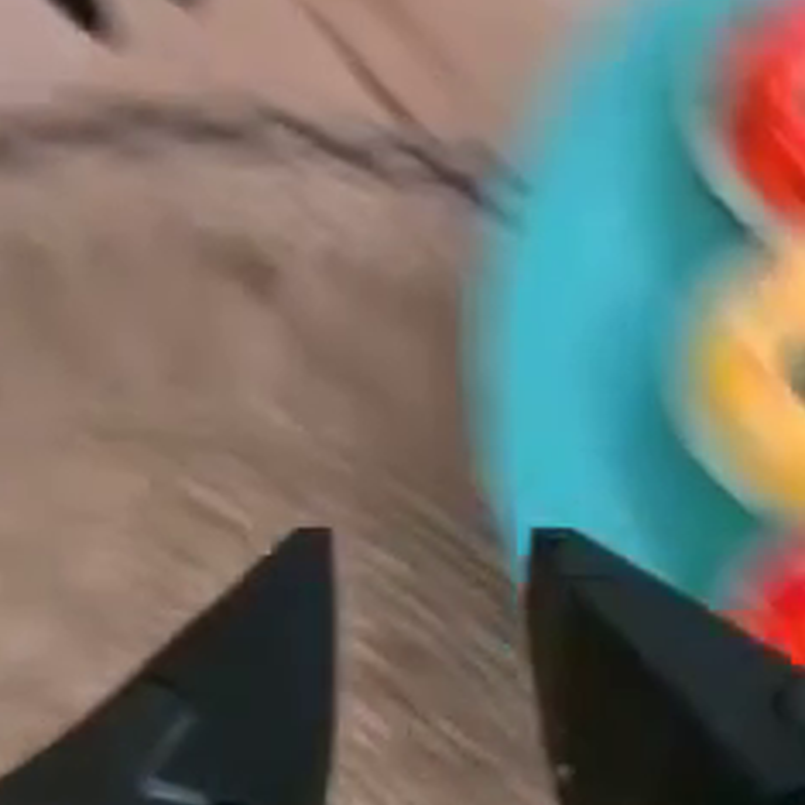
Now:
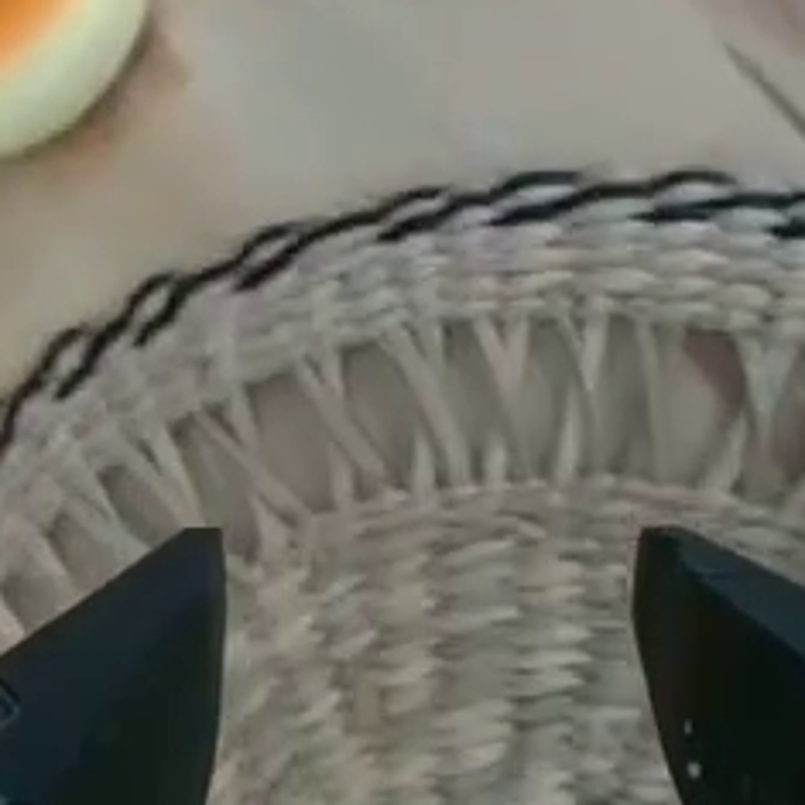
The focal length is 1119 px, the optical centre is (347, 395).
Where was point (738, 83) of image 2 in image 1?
[309, 29]
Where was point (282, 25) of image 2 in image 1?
out of view
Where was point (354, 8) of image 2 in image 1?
out of view
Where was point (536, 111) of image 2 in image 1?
[127, 49]
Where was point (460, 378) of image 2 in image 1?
[36, 294]
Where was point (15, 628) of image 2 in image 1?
out of view
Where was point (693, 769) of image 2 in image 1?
on the gripper
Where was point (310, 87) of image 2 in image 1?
out of view
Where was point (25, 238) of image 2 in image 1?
out of view
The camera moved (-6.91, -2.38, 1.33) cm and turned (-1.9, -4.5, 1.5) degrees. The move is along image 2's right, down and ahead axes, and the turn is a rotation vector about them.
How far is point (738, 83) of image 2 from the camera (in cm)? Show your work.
Match in image 1: (309, 29)
Lens distortion: small
Corrected for the turn = (309, 29) rotated by (1.9, 4.5, -1.5) degrees = (387, -13)
Parallax in x = 387 - 738 = -351 px
Pixels from centre = 387 - 347 = 40 px
Depth = (focal length * move right - pixels from centre * move ahead) / parallax = (1119 * (-6.91) - 40 * 1.33) / (-351) = (-7732.29 - 53.2) / (-351) = -7785.49 / (-351) = 22.2 cm
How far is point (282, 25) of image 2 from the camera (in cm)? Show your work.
Match in image 1: out of view, so can't triangulate
Depth by eye ~ 24.1 cm
